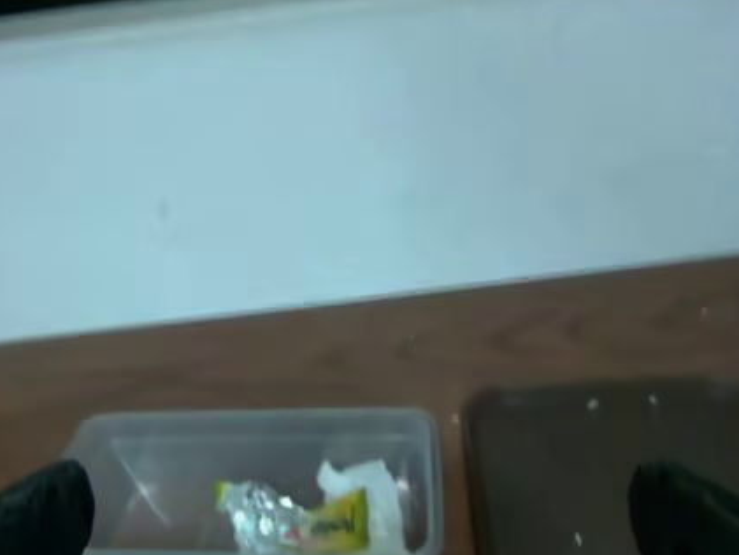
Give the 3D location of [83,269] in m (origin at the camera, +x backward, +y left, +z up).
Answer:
(-0.693, 0.351, 0.010)

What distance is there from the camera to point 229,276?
0.718 metres

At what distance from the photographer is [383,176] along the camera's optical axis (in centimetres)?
65.0

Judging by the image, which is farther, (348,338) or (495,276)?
(495,276)

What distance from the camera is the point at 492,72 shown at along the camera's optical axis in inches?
23.14

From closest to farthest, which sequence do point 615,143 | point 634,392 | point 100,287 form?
1. point 634,392
2. point 615,143
3. point 100,287

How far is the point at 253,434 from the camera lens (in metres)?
0.516

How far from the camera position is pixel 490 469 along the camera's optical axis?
0.541 metres

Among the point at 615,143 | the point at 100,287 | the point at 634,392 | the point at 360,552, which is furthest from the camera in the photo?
the point at 100,287

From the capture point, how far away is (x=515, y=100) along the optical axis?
23.92 inches

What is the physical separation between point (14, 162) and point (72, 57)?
14.1 centimetres

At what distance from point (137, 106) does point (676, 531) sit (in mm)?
609

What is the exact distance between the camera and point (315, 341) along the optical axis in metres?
0.705

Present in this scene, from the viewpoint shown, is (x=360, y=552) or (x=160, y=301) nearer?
(x=360, y=552)

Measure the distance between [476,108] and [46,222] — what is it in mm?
501

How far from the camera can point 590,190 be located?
68.1 cm

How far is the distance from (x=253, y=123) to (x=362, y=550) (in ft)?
1.393

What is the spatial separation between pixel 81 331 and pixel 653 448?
2.277ft

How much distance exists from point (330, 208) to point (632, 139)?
35.1 cm

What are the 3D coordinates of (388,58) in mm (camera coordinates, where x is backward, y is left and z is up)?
(-571, -19, 218)

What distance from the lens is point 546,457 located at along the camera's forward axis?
0.546m

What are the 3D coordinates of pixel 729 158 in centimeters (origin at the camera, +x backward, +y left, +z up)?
(-66.9, -42.2, 13.9)

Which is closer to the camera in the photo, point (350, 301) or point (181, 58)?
point (181, 58)
